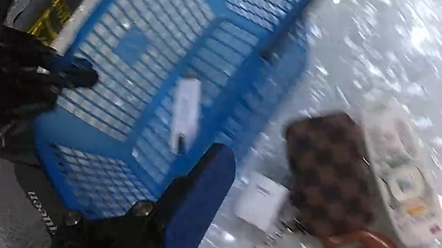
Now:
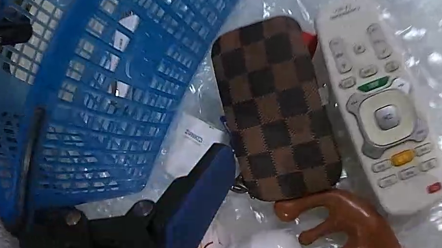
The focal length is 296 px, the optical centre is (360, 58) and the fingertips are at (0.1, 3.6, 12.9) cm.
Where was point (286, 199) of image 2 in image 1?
[332, 235]
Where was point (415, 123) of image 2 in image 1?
[424, 188]
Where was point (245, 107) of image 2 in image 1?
[310, 173]
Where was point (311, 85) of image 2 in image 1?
[358, 161]
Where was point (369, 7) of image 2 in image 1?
[397, 107]
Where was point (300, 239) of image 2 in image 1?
out of view
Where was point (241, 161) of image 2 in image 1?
[301, 209]
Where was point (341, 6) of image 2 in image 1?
[378, 105]
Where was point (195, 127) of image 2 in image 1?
[265, 184]
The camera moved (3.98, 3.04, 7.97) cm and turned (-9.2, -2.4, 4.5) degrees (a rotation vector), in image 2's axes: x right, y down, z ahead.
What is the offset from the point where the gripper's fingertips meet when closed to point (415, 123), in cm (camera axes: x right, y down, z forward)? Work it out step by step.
Same point in image 1: (424, 188)
Lens distortion: too large to triangulate
Estimated depth ≈ 16.0 cm
Right of the camera ≈ 3.1 cm
Down from the camera ≈ 3.6 cm
Offset = (right, down, depth) - fingertips = (3.1, 3.6, 16.0) - (0.1, 3.6, 12.9) = (3.0, 0.0, 3.1) cm
If I closed now, would that point be between the fingertips? no
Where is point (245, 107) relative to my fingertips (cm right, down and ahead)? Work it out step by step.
Same point in image 1: (310, 173)
Lens distortion: small
Without the rotation = (310, 173) rotated by (9.2, 2.4, -4.5) degrees = (332, 124)
Shift in x = 332 - 245 = 87 px
Pixels from centre = 332 - 360 = -28 px
Depth = (focal length × move right - pixels from centre × move ahead) / shift = (296 × 3.98 - (-28) × 7.97) / 87 = (1178.08 - (-223.16)) / 87 = 1401.24 / 87 = 16.1 cm
Right of the camera ≈ -6.7 cm
Down from the camera ≈ 2.8 cm
Offset = (right, down, depth) - fingertips = (-6.7, 2.8, 16.1) - (0.1, 3.6, 12.9) = (-6.8, -0.8, 3.2) cm
If I closed now, would that point be between the fingertips? no
